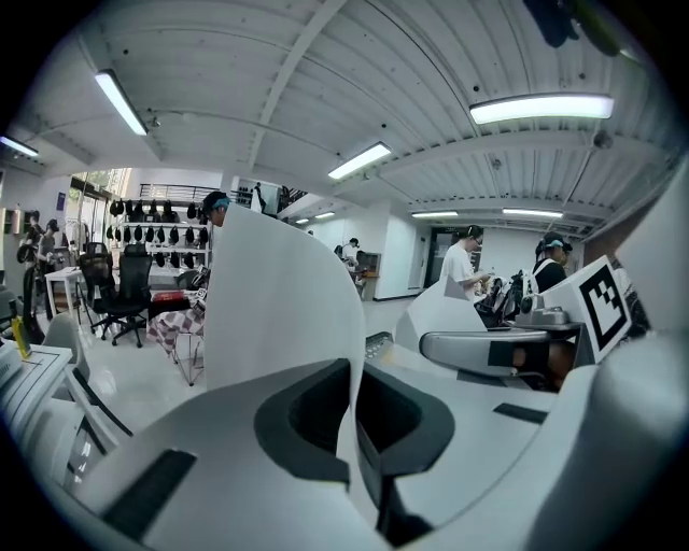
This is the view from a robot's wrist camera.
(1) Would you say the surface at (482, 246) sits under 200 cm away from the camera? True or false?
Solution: False
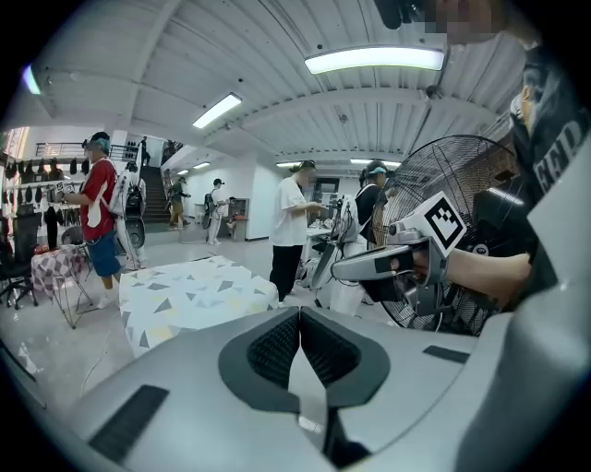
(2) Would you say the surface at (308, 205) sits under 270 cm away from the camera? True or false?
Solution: True
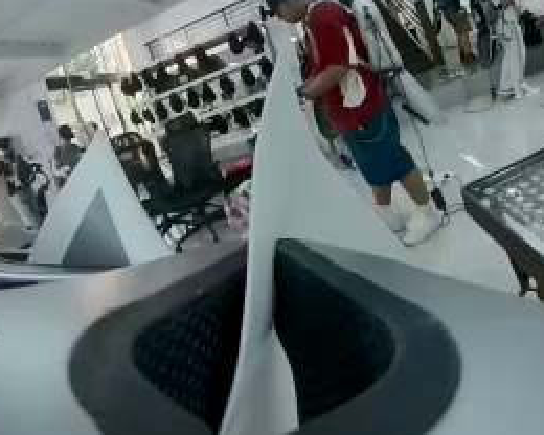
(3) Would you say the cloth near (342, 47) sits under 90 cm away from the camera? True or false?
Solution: False
